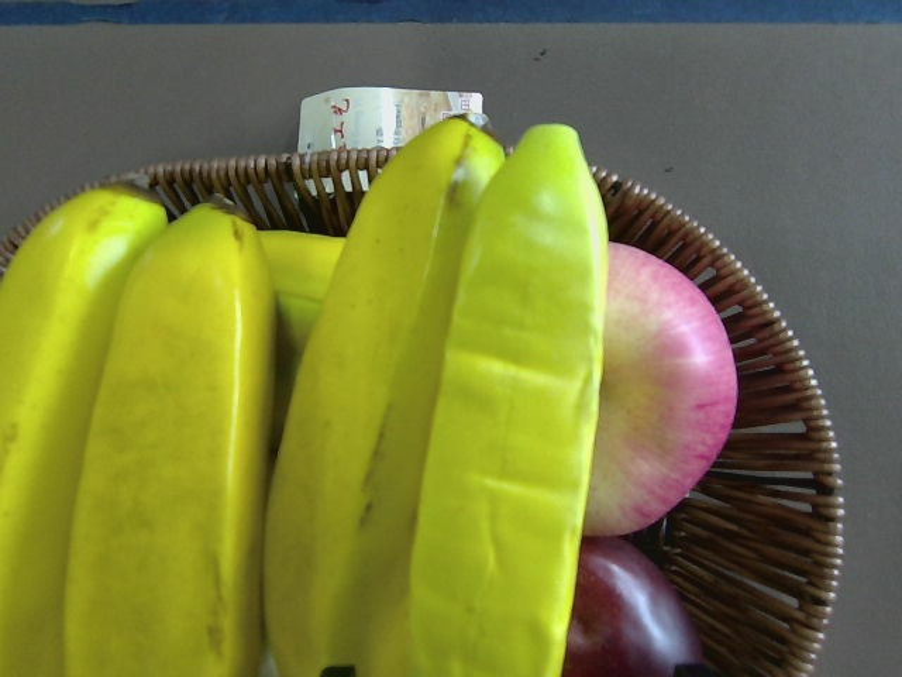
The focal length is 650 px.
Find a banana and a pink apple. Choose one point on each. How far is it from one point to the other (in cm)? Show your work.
Banana: at (167, 525), depth ≈ 14.1 cm
Pink apple: at (668, 384), depth ≈ 15.9 cm
Difference across the image ≈ 11.8 cm
Depth difference = 15.9 − 14.1 = 1.8 cm
Straight-line distance = √(difference across the image² + depth difference²) = √(11.8² + 1.8²) = 11.9 cm
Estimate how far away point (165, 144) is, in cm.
26.6
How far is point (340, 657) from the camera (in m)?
0.14
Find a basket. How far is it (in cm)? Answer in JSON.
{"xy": [750, 549], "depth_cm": 21.0}
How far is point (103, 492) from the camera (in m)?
0.14
